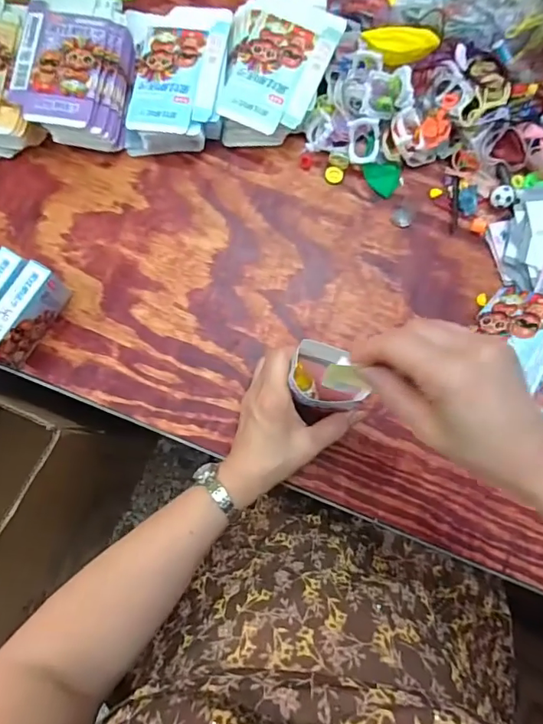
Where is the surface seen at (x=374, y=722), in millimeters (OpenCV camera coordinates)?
(49, 172, 234)

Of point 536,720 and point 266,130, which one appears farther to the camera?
point 536,720

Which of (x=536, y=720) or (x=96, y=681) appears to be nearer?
(x=96, y=681)

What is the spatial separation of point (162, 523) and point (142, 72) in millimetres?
443

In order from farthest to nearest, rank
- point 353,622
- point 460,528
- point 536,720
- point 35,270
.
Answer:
point 536,720
point 460,528
point 35,270
point 353,622

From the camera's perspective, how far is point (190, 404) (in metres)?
0.478

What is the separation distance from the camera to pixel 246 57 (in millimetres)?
511

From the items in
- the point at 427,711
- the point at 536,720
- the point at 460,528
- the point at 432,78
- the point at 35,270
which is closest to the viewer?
the point at 427,711

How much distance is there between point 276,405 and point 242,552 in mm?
153

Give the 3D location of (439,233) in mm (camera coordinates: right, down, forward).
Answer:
(177, -135, 534)

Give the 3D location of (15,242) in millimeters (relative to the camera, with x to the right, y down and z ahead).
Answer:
(-260, -121, 497)

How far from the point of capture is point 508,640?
0.478 m

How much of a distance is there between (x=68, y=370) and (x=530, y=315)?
0.441 m

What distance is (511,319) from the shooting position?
1.575 ft

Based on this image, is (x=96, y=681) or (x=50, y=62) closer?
(x=96, y=681)

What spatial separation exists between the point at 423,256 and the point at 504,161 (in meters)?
0.133

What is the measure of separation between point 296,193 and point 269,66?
0.126m

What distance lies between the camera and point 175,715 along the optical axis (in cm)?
22.7

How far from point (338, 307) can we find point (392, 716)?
35.3 cm

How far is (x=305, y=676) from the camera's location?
0.260 meters

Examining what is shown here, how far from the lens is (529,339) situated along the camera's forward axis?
18.33 inches

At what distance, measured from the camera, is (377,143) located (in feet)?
1.698

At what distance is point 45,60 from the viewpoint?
480 millimetres
